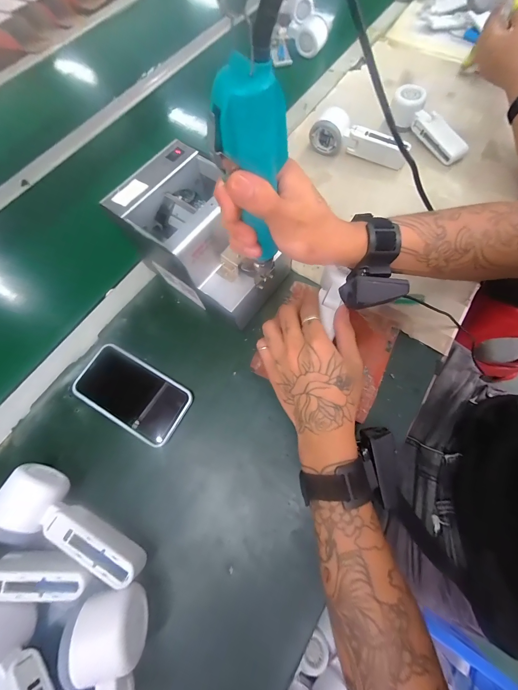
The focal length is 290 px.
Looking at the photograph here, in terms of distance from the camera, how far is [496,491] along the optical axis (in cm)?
37.6

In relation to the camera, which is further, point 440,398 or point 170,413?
point 440,398

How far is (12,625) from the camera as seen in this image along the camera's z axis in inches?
12.22

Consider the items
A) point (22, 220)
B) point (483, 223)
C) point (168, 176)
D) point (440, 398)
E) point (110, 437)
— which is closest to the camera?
point (483, 223)

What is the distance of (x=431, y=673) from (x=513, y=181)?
62.0 cm

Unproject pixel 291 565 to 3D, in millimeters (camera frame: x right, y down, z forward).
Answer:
(34, 216, 330)

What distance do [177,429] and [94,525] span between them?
114 mm

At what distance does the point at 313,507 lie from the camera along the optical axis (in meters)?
0.30

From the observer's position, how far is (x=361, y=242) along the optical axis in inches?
10.22

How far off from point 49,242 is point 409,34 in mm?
902

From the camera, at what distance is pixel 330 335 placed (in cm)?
33.1

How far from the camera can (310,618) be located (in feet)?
0.98

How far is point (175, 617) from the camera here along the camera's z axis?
0.34 metres

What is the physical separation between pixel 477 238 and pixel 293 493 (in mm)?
333

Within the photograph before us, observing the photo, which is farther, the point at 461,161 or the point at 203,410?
the point at 461,161

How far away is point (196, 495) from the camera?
362 mm

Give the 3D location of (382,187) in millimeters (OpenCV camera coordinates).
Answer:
(217, -282, 467)

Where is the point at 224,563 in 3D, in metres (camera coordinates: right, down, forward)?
(-0.034, 0.221, 0.344)

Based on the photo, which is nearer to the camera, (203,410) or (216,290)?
(216,290)

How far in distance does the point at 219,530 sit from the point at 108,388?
0.692 ft

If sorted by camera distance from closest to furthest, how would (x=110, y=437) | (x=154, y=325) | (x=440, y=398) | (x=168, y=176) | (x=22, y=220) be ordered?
(x=168, y=176) < (x=110, y=437) < (x=154, y=325) < (x=440, y=398) < (x=22, y=220)

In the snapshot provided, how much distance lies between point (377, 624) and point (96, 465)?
0.31m

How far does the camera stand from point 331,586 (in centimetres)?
27.6
